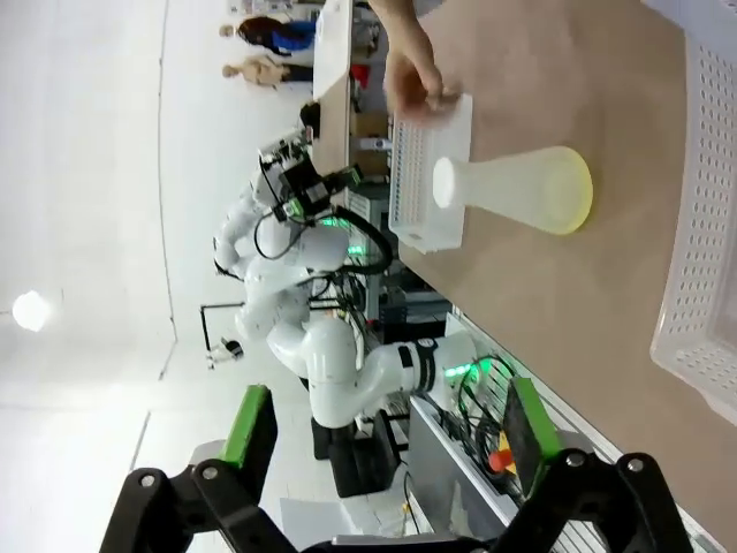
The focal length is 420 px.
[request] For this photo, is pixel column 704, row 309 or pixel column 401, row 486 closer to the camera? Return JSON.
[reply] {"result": "pixel column 704, row 309"}
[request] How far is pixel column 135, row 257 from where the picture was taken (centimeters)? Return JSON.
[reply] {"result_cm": 460}
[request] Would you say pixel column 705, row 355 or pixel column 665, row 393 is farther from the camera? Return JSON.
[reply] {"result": "pixel column 665, row 393"}
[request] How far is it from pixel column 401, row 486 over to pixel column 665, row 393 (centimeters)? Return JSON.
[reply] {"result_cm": 271}
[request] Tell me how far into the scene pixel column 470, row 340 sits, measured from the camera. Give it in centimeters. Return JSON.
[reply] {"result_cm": 97}
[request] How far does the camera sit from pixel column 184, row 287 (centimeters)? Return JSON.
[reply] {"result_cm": 490}
